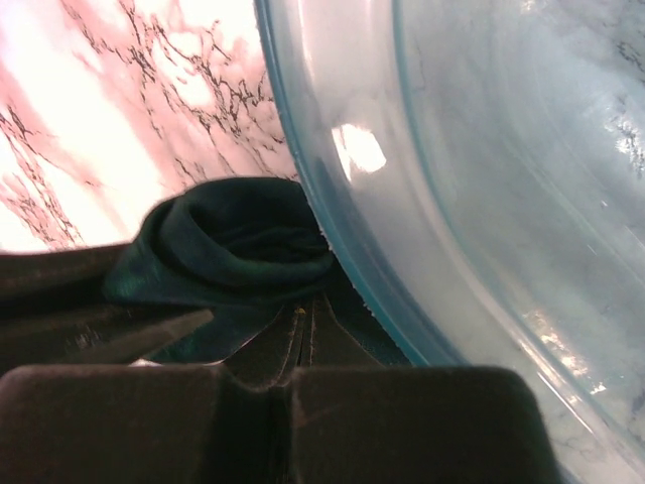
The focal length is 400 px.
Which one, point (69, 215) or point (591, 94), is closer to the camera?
point (591, 94)

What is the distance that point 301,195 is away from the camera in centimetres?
13.7

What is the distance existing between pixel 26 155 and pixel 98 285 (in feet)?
0.53

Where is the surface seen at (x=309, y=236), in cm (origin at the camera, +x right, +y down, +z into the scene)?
(-0.5, -0.3, 13.8)

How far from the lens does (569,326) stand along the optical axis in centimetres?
12.4

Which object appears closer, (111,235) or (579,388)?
(579,388)

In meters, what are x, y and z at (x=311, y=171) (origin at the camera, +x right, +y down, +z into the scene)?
(-0.005, -0.025, 0.138)

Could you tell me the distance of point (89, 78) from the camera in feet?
0.54

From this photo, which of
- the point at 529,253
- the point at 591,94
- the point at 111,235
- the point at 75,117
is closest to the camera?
the point at 591,94

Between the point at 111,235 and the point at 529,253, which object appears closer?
the point at 529,253

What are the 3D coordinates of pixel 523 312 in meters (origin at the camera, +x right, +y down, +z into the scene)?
(0.065, 0.022, 0.128)

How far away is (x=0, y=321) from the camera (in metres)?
0.07

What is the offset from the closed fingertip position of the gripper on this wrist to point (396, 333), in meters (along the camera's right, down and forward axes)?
(0.034, 0.015, 0.004)

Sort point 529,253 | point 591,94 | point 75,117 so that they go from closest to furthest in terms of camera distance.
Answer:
point 591,94
point 529,253
point 75,117

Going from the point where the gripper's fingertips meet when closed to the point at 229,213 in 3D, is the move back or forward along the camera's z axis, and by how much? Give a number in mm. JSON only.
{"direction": "back", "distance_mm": 32}

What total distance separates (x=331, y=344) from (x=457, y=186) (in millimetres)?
65

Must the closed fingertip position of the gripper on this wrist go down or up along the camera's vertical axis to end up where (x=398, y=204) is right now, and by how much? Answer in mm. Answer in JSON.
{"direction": "up", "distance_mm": 33}

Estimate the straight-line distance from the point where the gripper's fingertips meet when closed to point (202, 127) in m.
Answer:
0.08

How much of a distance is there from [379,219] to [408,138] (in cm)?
2.9

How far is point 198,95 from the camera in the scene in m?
0.15

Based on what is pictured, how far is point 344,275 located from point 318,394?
0.11 meters

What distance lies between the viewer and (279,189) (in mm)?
131

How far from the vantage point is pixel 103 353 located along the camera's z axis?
0.09 meters

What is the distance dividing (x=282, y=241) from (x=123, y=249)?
1.97 inches

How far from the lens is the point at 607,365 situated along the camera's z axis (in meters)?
0.12

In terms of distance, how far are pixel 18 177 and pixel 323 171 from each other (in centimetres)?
18.0

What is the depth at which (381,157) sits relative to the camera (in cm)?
12.8
